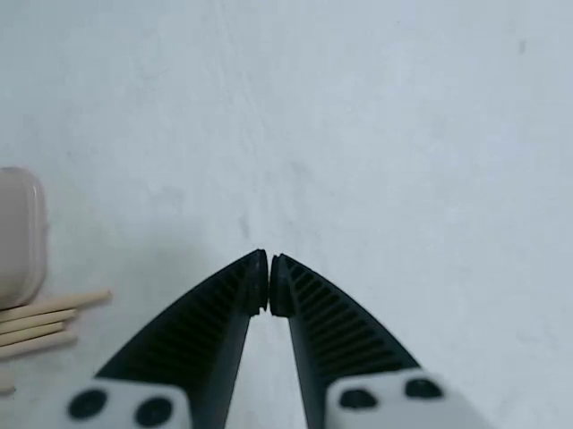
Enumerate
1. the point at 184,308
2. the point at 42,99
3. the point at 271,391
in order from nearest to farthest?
the point at 184,308 < the point at 271,391 < the point at 42,99

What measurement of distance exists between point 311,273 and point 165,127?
0.13 meters

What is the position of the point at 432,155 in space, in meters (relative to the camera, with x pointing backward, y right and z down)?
(-0.207, 0.077, -0.027)

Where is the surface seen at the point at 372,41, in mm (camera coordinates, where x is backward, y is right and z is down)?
(-219, 48, -90)

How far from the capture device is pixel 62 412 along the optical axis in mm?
71

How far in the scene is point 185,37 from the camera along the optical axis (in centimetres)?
22.6

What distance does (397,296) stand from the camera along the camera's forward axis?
197 millimetres

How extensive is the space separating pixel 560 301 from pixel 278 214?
0.458 feet

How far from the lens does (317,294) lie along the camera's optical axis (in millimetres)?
115

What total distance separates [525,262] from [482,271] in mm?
21

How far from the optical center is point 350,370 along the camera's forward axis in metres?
0.09

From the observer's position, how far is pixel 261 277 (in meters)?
0.13

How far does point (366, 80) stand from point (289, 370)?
0.15 meters

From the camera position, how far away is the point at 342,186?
0.21 metres

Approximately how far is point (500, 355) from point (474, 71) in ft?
0.46

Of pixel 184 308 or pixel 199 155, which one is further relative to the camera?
pixel 199 155

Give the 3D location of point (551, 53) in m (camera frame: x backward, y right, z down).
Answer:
(-0.210, 0.140, -0.081)

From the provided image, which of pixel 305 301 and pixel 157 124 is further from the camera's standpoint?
pixel 157 124

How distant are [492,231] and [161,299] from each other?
16.6 centimetres

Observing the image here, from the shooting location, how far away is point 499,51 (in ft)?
0.70

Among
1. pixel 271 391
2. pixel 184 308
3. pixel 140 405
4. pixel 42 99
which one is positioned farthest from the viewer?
pixel 42 99

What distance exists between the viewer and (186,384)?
8.1 cm

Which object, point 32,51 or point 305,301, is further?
point 32,51
